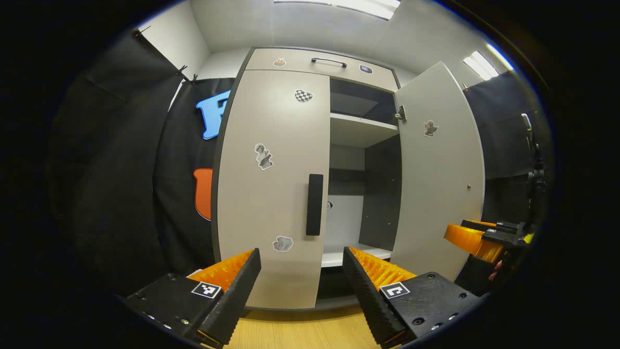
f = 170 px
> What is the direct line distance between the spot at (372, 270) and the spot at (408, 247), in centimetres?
39.7
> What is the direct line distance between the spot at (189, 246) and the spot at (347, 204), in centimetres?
81.9
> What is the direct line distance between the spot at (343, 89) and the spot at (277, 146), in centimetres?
32.8
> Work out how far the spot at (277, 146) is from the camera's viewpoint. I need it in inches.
14.1
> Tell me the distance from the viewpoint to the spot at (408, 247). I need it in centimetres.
37.1
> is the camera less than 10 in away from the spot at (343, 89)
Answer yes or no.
no
